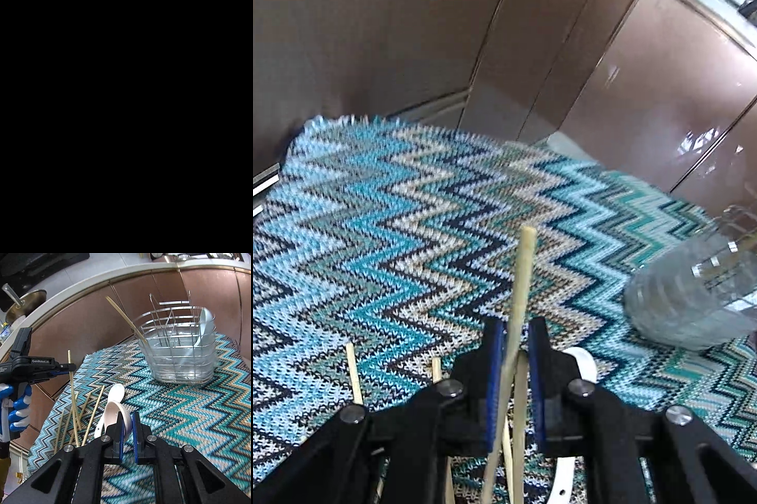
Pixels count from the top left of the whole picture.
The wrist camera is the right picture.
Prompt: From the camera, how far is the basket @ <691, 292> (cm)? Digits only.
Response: 21.8

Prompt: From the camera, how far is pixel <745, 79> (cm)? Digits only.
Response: 59.2

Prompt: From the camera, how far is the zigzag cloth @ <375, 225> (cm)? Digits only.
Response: 25.1

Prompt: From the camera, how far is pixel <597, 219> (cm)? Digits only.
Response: 33.6

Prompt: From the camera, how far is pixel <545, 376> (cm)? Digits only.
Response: 9.0

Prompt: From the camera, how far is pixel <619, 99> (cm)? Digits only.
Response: 88.4

